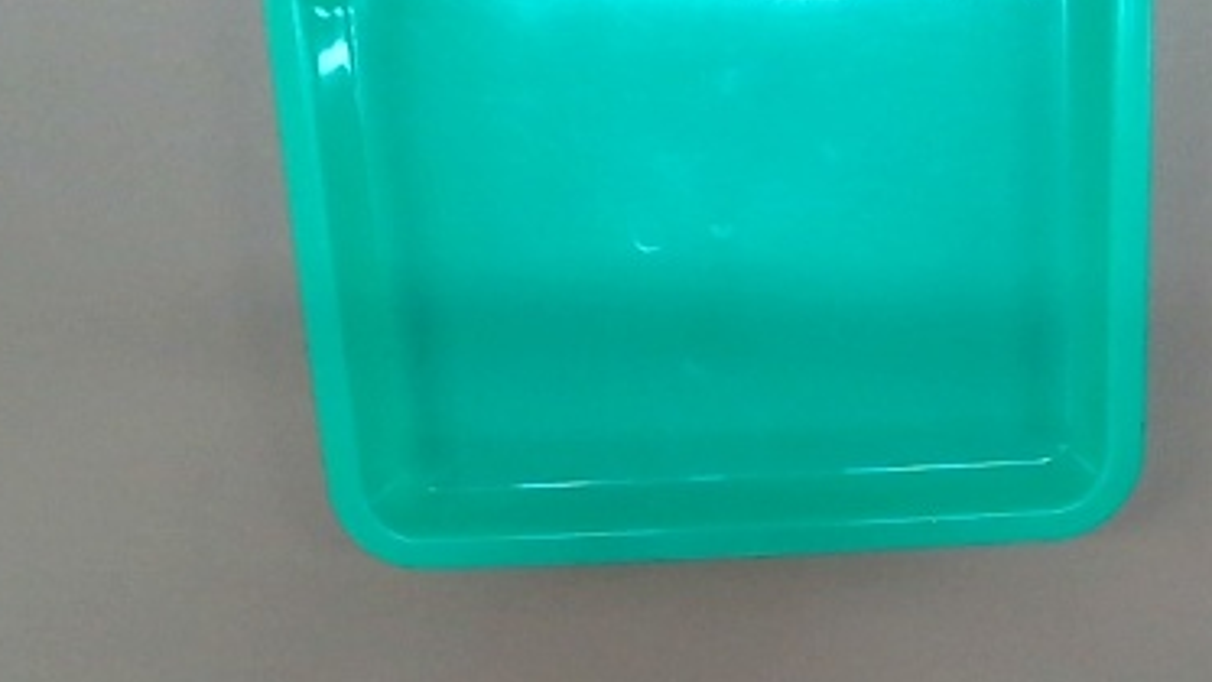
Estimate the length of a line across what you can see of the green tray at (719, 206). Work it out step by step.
Actual size ≈ 32.8 cm
Edges: (298, 240), (1145, 196)
Size in pixels = √((1145 − 298)² + (240 − 196)²) = 848 px
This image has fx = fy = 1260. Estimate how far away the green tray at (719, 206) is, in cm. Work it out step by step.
Depth = focal length × actual size / size in pixels = 1260 × 32.8 / 848 = 48.7 cm
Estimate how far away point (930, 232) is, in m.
0.516
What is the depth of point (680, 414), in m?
0.533
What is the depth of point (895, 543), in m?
0.516
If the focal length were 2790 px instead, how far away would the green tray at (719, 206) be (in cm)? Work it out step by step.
Depth = focal length × actual size / size in pixels = 2790 × 32.8 / 848 = 107.9 cm
